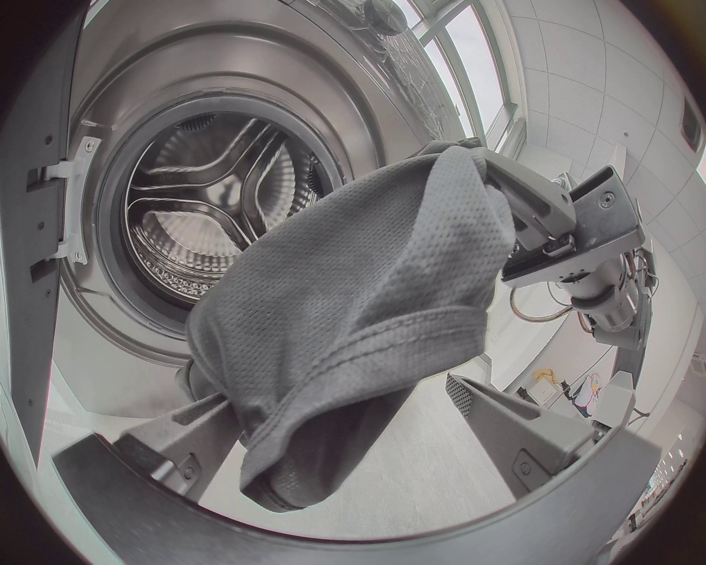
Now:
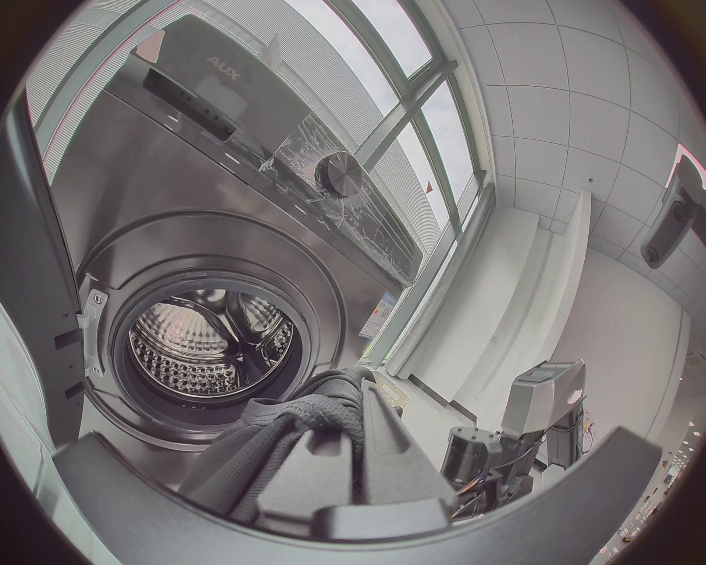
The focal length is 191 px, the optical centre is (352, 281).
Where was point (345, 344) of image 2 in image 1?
hidden
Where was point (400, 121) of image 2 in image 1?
[424, 36]
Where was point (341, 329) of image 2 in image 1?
hidden
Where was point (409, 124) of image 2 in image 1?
[433, 41]
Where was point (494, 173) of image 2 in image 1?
[525, 108]
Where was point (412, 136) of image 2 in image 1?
[436, 54]
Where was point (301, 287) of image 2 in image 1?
[337, 129]
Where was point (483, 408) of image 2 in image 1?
[499, 351]
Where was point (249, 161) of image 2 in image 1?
out of view
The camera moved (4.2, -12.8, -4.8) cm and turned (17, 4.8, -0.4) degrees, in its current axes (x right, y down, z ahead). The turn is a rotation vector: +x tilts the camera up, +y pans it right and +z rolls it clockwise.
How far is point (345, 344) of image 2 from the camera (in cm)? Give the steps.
In image 1: hidden, so can't triangulate
Depth ≈ 39.3 cm
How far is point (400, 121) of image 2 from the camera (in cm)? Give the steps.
In image 1: (424, 36)
Lens distortion: too large to triangulate
Depth ≈ 99.4 cm
